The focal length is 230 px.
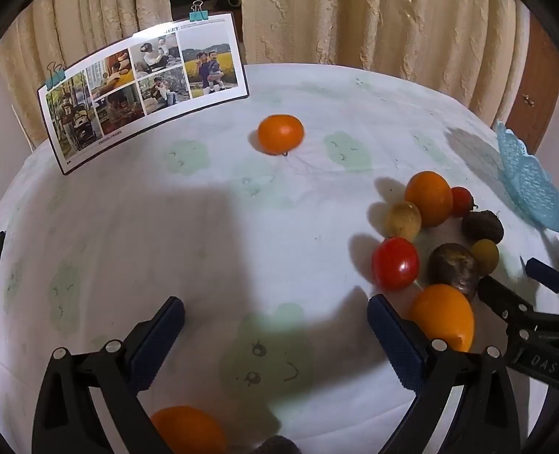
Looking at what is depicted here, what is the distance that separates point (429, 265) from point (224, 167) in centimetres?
16.8

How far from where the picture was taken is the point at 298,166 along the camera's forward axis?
18.1 centimetres

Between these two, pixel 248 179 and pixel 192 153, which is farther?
pixel 192 153

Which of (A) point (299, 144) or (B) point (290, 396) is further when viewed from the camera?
(A) point (299, 144)

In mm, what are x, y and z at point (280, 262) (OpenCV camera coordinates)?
(1, 20, 127)

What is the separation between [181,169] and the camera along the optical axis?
0.592 feet

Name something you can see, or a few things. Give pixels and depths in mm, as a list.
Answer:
- lone orange (280, 133): 169 mm
- photo collage card (142, 87): 207 mm

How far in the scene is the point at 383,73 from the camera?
1.810ft

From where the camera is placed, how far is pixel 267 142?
0.580 feet

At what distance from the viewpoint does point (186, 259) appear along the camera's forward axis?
0.127m

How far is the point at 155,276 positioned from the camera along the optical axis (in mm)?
119

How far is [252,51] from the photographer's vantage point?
0.454m

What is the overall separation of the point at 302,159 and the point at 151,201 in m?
0.130

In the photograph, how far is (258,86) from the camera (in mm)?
311

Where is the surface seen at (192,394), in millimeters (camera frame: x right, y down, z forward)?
(-42, 81, 80)

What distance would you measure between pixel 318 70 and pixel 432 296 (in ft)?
1.331

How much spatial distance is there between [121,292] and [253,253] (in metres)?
0.089

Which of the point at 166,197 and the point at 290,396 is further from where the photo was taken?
the point at 166,197
